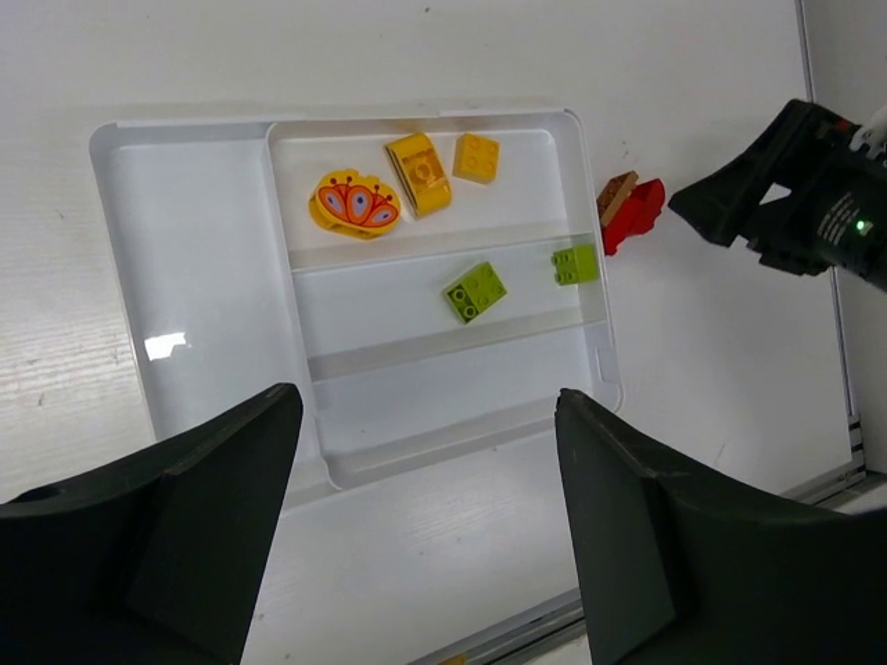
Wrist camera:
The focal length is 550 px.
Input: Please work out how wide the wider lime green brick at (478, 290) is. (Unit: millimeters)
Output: ~46 millimeters
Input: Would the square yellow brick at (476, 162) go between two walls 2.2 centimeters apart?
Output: no
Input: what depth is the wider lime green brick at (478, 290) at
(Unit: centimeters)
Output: ~44.2 centimeters
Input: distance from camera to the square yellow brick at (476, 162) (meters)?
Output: ~0.441 meters
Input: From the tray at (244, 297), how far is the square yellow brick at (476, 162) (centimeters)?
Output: ~20.9 centimeters
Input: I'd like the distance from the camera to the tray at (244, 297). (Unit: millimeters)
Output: ~390 millimeters
